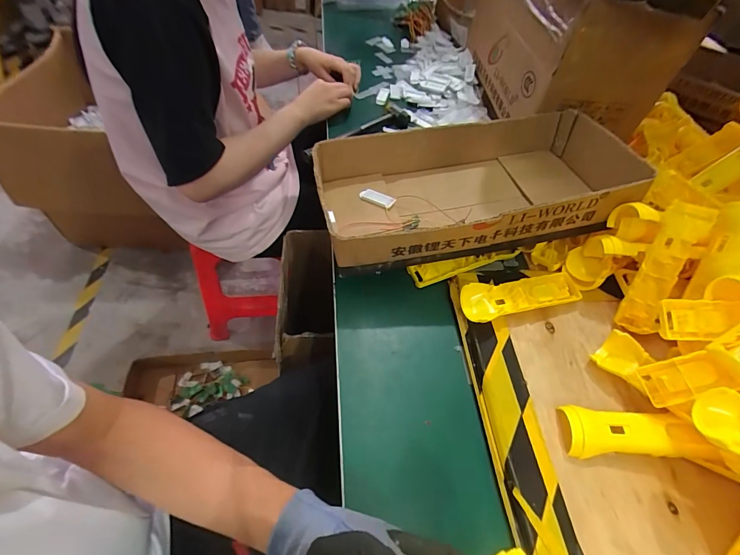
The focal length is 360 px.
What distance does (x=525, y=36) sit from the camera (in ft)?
2.060

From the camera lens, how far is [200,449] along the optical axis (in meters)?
0.350

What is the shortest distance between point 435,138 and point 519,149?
0.501 ft

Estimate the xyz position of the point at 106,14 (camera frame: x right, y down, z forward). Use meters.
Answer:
(-0.374, -0.372, 0.513)

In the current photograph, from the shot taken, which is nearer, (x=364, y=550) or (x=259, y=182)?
(x=364, y=550)

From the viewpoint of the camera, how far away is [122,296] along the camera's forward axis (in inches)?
49.59

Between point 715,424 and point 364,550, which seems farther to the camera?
point 715,424

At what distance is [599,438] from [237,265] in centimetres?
126.8

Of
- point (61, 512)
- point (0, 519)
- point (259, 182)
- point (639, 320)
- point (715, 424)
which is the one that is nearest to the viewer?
point (0, 519)

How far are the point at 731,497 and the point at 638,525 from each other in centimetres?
11.0

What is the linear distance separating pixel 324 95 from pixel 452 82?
0.309m

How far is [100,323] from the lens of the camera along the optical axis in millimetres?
1213

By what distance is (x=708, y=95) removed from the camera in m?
0.799

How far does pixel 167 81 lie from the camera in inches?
21.48

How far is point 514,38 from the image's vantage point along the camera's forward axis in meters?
0.662

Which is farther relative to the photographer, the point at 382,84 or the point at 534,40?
the point at 382,84

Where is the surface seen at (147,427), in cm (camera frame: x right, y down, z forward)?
(-21.5, 14.5, 34.9)

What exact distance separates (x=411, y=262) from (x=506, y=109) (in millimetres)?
420

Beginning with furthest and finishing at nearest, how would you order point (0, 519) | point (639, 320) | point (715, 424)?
1. point (639, 320)
2. point (715, 424)
3. point (0, 519)

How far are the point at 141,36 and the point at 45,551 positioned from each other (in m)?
0.602

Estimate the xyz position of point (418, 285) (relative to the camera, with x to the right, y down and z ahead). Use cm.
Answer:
(6.7, 1.1, 49.5)

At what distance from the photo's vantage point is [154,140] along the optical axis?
1.976ft

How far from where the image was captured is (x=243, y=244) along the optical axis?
80.1 cm
